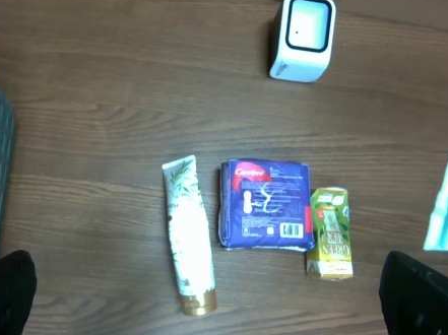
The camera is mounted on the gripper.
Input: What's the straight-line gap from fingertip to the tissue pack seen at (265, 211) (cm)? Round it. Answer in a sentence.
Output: From the end effector fingertips to the tissue pack seen at (265, 211) it is 38 cm.
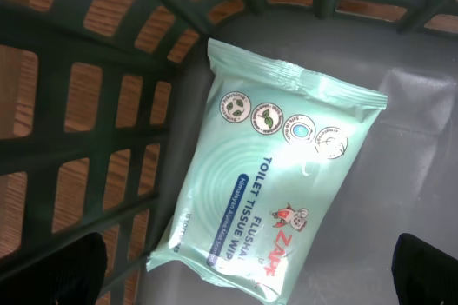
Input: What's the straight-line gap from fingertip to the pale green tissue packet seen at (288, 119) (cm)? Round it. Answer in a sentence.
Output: From the end effector fingertips to the pale green tissue packet seen at (288, 119) it is 6 cm.
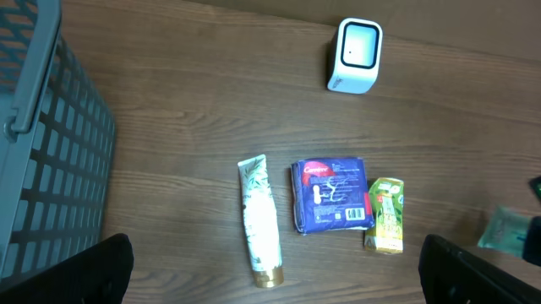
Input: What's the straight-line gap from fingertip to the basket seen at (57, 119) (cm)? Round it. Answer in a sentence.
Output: From the end effector fingertips to the basket seen at (57, 119) it is 30 cm.
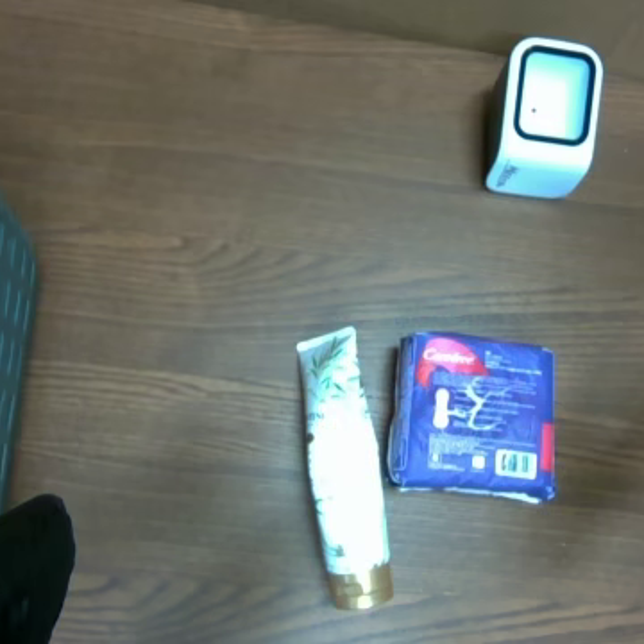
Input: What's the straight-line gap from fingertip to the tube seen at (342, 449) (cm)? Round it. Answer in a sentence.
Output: From the end effector fingertips to the tube seen at (342, 449) it is 36 cm.
